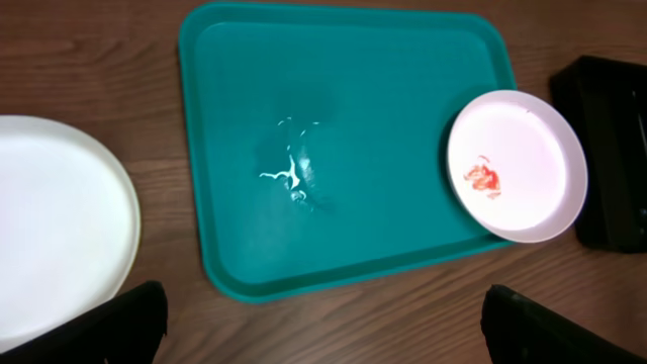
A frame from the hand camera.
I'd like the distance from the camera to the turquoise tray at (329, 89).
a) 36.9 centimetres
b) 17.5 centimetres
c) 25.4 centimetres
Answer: a)
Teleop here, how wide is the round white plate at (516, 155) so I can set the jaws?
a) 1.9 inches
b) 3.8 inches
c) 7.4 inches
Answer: c)
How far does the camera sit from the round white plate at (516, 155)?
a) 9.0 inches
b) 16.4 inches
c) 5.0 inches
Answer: b)
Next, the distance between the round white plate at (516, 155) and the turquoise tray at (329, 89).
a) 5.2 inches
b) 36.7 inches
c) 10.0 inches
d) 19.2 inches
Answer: c)
